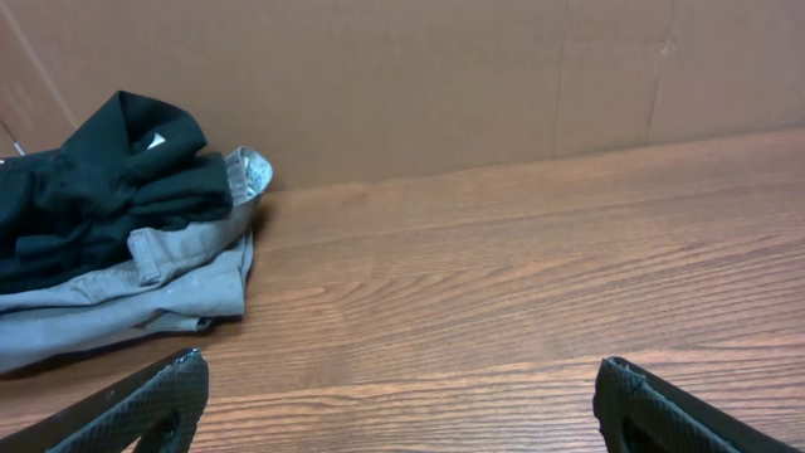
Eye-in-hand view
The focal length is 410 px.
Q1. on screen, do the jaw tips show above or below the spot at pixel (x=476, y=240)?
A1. below

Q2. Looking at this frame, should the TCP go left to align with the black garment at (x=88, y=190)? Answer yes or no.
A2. yes

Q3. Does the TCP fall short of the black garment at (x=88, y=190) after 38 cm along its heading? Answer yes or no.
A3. no

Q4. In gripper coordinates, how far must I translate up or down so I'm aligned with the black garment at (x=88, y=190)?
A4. 5.1 cm down

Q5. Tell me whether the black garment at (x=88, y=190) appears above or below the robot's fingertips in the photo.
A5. above

